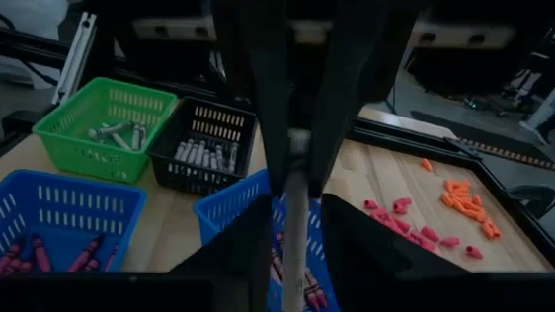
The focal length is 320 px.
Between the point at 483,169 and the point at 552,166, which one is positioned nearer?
the point at 483,169

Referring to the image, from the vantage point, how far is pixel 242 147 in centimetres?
46.9

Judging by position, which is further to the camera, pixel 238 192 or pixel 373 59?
pixel 238 192

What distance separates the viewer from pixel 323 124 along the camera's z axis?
0.342 feet

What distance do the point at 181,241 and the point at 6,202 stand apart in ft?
0.495

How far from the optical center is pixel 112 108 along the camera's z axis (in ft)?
1.473

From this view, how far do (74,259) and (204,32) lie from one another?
0.244m

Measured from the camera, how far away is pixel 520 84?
3.782m

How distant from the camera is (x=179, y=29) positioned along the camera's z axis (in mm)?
140

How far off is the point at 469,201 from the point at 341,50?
1.704 ft

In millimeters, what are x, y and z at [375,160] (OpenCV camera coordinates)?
(173, 8, 572)

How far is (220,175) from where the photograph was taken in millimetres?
353

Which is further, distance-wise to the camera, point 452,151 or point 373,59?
point 452,151

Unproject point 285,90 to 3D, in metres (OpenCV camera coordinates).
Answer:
(0.003, -0.023, 0.110)

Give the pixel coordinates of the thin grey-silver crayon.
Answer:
(292, 253)

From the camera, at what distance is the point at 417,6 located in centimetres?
11.9

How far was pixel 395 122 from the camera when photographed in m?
0.736

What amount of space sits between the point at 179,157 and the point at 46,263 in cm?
19.6
